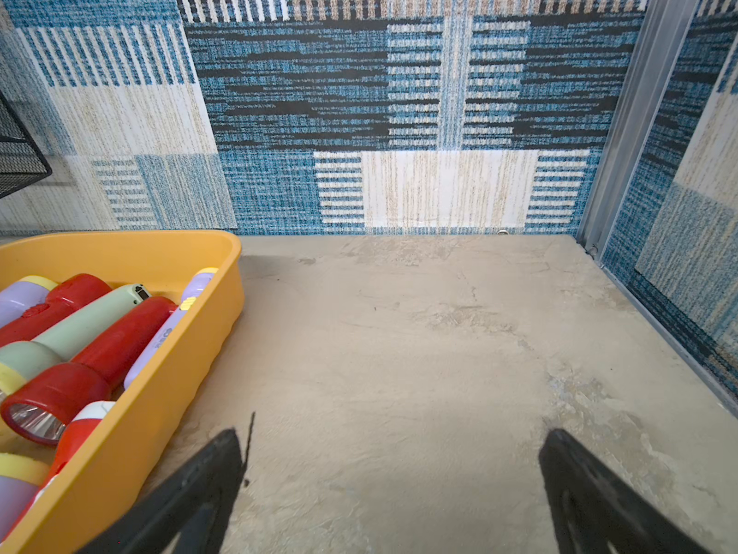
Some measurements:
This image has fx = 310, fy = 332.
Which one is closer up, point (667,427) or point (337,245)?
Point (667,427).
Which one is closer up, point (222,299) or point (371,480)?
Point (371,480).
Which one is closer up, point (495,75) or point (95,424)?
Point (95,424).
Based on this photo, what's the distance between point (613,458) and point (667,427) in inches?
Approx. 2.2 inches.
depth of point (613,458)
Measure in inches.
Approx. 7.7 inches.
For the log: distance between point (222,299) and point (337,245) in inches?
Approx. 7.7 inches.
